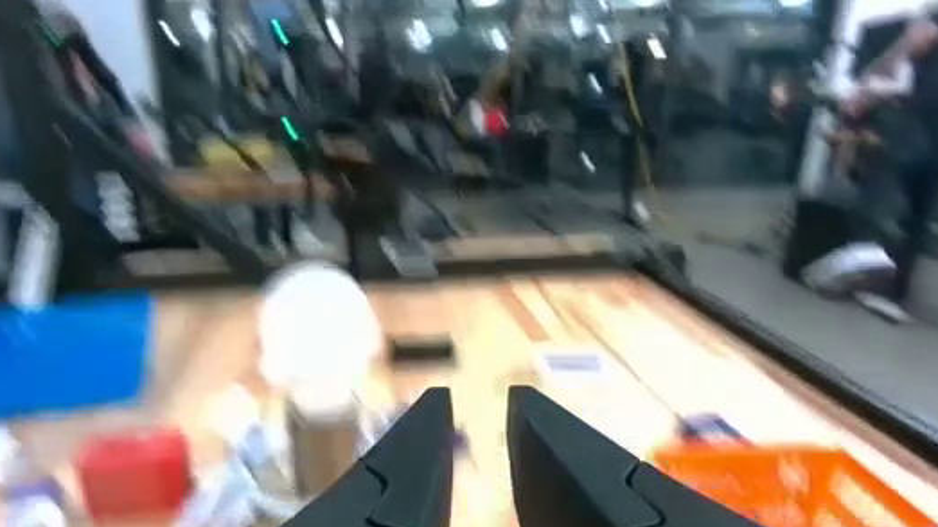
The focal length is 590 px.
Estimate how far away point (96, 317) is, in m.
0.538
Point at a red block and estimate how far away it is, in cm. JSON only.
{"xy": [133, 466], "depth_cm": 34.0}
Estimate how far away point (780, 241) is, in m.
3.765
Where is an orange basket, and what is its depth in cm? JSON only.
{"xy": [800, 486], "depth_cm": 31.6}
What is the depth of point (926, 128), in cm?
298.4
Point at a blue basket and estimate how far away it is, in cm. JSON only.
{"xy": [13, 362], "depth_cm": 44.3}
